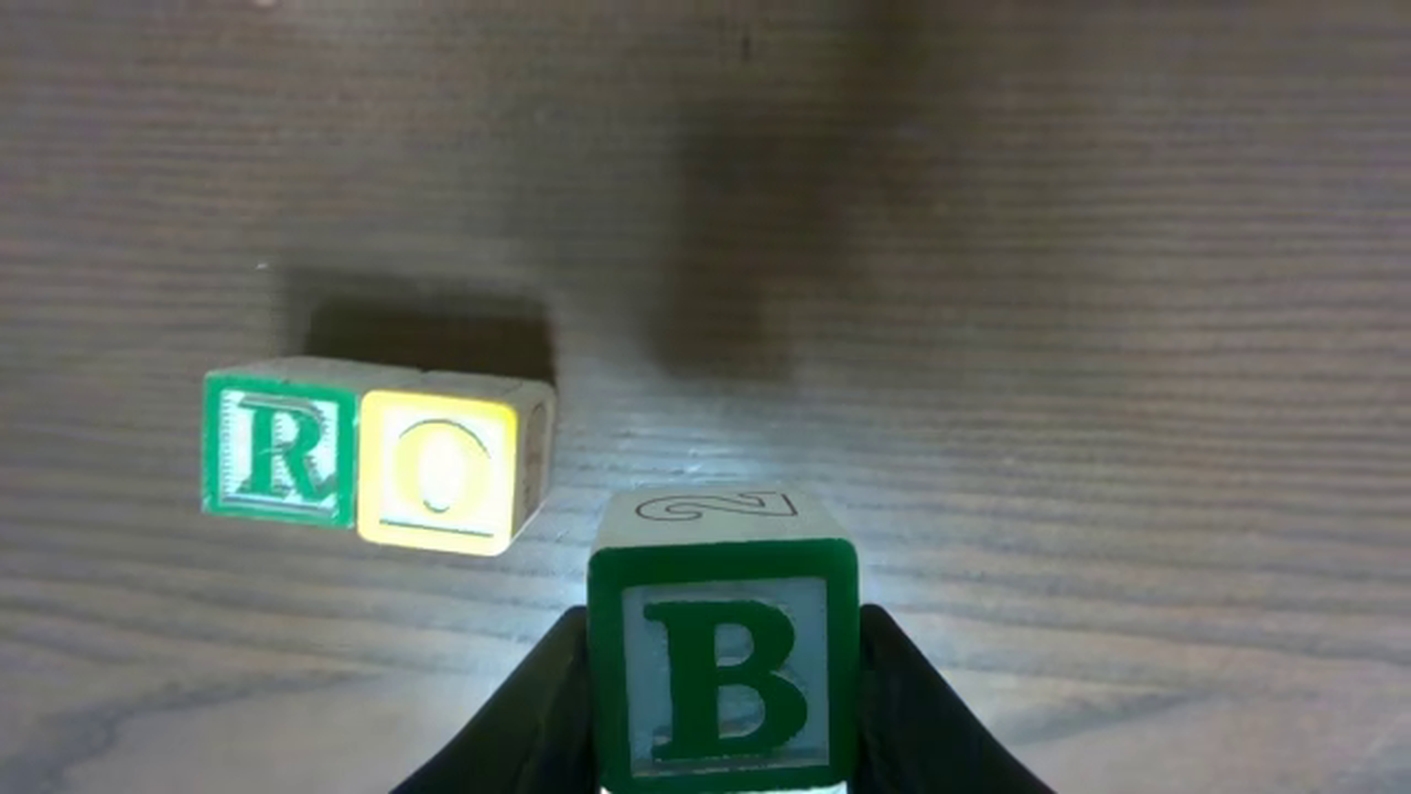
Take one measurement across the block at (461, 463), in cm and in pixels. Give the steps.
Real span ≈ 3.7 cm
Endpoints: (359, 453), (548, 472)
Span in pixels = √((548 − 359)² + (472 − 453)²) = 190 px
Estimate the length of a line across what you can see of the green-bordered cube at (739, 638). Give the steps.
Real span ≈ 2.9 cm
Endpoints: (589, 641), (858, 636)
Span in pixels = √((858 − 589)² + (641 − 636)²) = 269 px
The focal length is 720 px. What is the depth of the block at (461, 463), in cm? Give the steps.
Distance = focal length × real span ÷ span in pixels = 720 × 3.7 ÷ 190 = 14.0 cm
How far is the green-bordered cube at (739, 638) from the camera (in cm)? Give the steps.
Distance = focal length × real span ÷ span in pixels = 720 × 2.9 ÷ 269 = 7.8 cm
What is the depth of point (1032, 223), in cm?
15.3
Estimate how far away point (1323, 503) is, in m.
0.16
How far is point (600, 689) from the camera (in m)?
0.08
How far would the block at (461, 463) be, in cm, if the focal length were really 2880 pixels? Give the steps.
Distance = focal length × real span ÷ span in pixels = 2880 × 3.7 ÷ 190 = 56.1 cm
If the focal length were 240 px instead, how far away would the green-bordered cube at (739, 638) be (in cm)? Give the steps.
Distance = focal length × real span ÷ span in pixels = 240 × 2.9 ÷ 269 = 2.6 cm
